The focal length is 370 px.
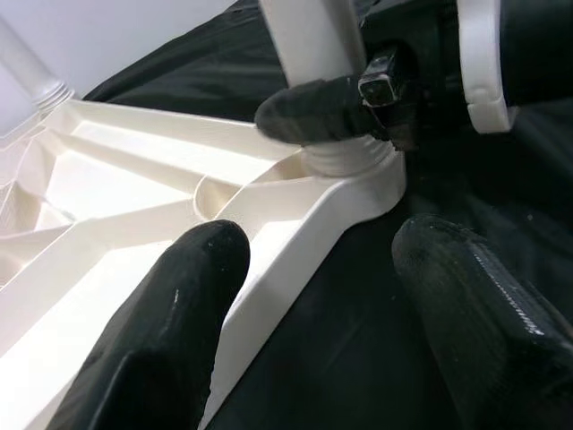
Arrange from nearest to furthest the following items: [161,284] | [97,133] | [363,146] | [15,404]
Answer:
[161,284] < [363,146] < [15,404] < [97,133]

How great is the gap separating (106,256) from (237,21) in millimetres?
417

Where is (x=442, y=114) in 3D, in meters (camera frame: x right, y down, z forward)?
(0.054, -0.036, 0.129)

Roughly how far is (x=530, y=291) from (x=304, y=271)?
0.119m

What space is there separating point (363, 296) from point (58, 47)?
504 mm

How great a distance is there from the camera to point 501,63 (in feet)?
0.364

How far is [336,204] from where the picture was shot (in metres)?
0.180

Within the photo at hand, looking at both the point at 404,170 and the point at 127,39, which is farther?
the point at 127,39

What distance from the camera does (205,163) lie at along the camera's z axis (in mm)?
266

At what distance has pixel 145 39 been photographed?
21.17 inches

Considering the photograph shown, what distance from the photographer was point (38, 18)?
17.19 inches

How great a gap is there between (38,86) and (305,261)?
437mm

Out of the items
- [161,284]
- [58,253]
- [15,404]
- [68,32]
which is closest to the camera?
[161,284]

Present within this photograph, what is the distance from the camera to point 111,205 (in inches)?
11.23

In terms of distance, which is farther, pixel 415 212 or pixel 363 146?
pixel 415 212

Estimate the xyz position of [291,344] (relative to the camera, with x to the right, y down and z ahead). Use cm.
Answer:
(0.1, 5.8, 16.4)

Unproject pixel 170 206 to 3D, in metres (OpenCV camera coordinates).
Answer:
(-0.074, -0.006, 0.227)

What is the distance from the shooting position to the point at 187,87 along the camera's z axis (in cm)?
40.7

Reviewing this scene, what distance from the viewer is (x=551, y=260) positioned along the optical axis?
0.149 meters

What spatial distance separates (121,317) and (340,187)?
0.427 feet

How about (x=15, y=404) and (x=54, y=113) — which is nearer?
(x=15, y=404)

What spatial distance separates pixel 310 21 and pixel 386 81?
46mm

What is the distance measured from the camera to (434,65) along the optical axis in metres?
0.119
